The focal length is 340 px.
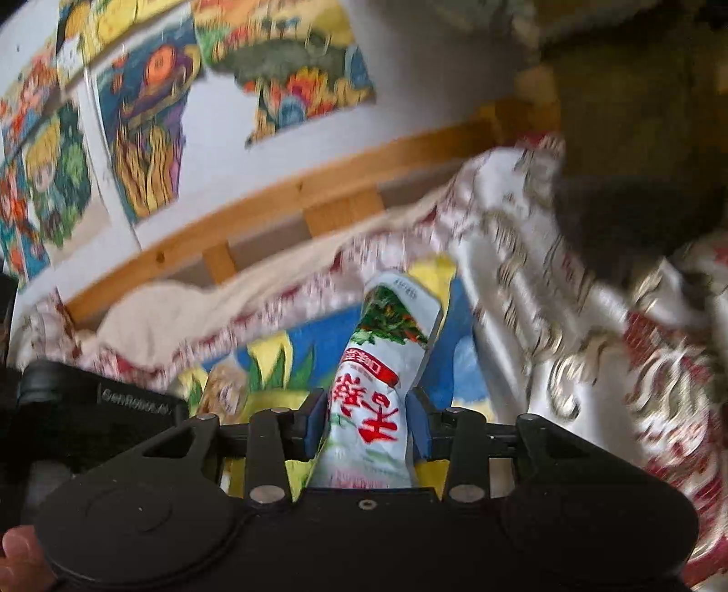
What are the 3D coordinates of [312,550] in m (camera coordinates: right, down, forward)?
(-0.008, 0.036, 0.042)

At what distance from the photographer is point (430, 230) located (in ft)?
1.300

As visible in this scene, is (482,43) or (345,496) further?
(482,43)

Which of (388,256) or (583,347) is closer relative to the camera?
(583,347)

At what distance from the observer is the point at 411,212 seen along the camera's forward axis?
44.0 centimetres

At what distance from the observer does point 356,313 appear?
1.100 feet

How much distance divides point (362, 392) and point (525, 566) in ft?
0.325

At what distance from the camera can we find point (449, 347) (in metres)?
0.237

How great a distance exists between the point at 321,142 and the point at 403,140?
0.143 m

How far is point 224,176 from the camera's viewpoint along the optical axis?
0.527m

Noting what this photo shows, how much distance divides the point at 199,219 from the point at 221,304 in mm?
161

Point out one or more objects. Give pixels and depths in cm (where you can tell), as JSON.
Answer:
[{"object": "white packet", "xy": [382, 364], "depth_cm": 14.0}, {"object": "nut bar", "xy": [225, 391]}, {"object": "flowered cloth", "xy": [568, 342], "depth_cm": 18.7}]

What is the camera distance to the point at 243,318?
1.401 feet

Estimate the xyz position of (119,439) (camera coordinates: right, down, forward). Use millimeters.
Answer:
(-102, 51, 106)

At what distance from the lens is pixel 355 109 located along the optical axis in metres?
0.491

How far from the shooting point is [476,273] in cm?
27.5

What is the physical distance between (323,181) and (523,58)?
14.16 inches

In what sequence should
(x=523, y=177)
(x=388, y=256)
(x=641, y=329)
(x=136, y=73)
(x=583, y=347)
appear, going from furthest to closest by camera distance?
(x=136, y=73) → (x=388, y=256) → (x=523, y=177) → (x=583, y=347) → (x=641, y=329)
